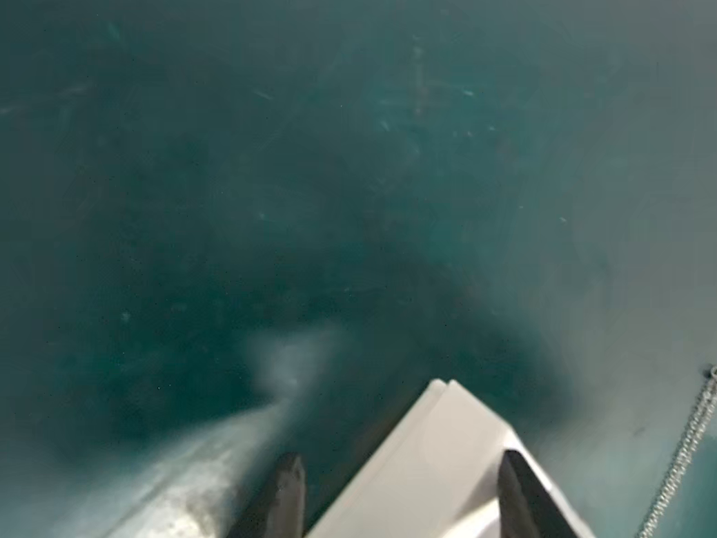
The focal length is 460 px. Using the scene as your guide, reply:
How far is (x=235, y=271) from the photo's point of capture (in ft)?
0.344

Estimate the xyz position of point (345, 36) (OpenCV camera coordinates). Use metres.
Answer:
(-0.003, -0.050, 0.102)

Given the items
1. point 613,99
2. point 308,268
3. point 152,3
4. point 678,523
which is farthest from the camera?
point 678,523

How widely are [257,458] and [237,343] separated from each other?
0.027 metres

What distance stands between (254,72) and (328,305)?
0.052 m

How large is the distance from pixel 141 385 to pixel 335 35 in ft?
0.266

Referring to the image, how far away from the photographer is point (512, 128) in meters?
0.122

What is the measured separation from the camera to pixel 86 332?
0.098 meters

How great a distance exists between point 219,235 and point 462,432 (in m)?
0.065

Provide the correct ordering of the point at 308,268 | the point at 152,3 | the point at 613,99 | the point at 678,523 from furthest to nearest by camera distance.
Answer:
1. the point at 678,523
2. the point at 613,99
3. the point at 308,268
4. the point at 152,3

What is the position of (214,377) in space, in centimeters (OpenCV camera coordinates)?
(-3.1, 2.2, 10.8)

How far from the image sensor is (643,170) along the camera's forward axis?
0.466ft

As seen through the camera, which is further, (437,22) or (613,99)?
(613,99)

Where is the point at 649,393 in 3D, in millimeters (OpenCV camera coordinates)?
(106, 42, 163)

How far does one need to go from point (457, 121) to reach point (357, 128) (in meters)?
0.028

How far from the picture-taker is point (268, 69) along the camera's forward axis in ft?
0.322

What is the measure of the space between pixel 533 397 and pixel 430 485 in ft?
0.193

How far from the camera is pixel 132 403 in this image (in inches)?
4.07

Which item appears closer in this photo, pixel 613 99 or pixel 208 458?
pixel 208 458

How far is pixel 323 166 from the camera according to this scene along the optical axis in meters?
0.106

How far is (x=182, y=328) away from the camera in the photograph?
10.4cm

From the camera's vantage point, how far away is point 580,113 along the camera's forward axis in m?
0.129

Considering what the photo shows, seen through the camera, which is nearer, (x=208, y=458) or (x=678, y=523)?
(x=208, y=458)
